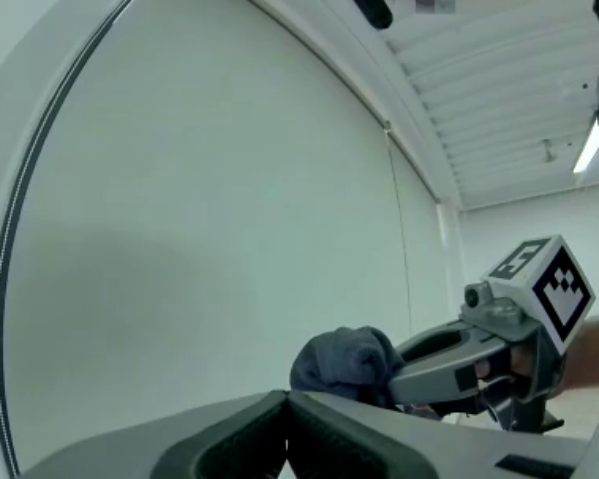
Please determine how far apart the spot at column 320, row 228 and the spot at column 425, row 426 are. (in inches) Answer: About 31.6 inches
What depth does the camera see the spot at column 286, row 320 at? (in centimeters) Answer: About 63.2 centimeters
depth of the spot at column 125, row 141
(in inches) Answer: About 17.0 inches
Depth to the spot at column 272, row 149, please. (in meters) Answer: About 0.780 meters
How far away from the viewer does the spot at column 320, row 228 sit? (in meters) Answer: About 0.860 meters
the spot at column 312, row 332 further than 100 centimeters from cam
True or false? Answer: False
